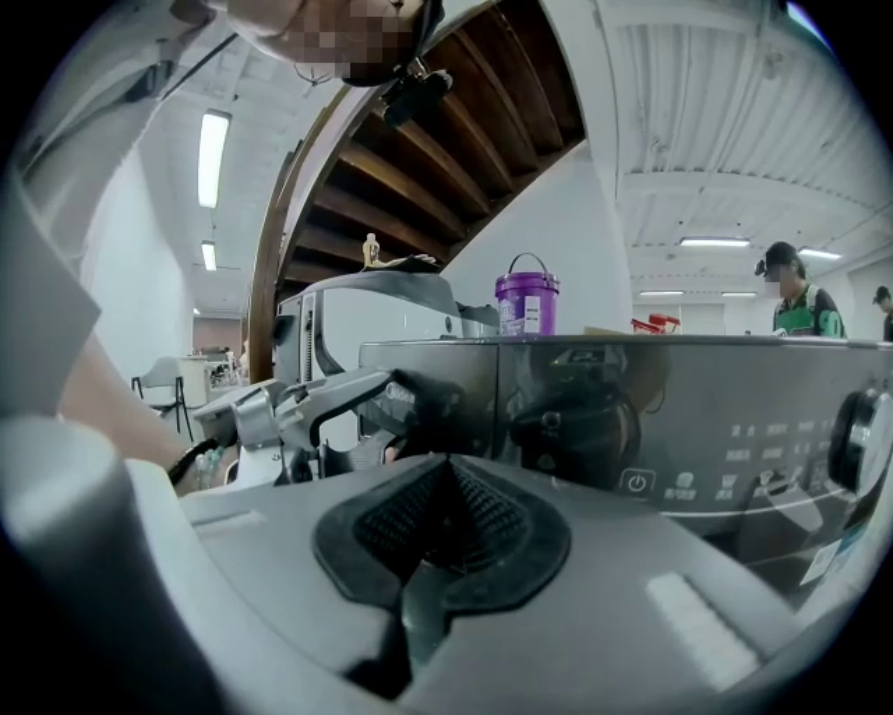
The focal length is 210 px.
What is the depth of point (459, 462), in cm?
9.7
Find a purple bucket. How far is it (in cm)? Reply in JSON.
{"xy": [525, 296], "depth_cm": 46.5}
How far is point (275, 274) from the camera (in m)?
1.119
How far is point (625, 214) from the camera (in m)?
1.867
